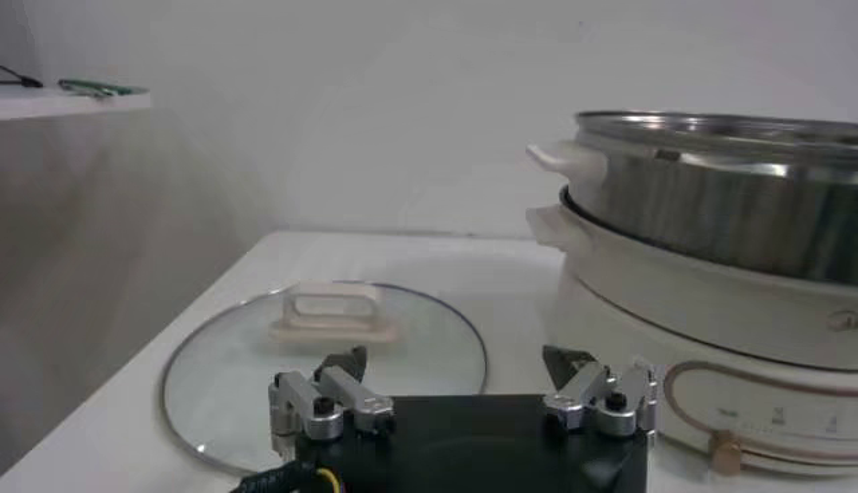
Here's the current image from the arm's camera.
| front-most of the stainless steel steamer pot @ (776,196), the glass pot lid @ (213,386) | stainless steel steamer pot |
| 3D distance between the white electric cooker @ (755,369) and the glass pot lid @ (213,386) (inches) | 15.3 |
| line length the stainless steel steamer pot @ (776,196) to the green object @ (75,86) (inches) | 26.1 |
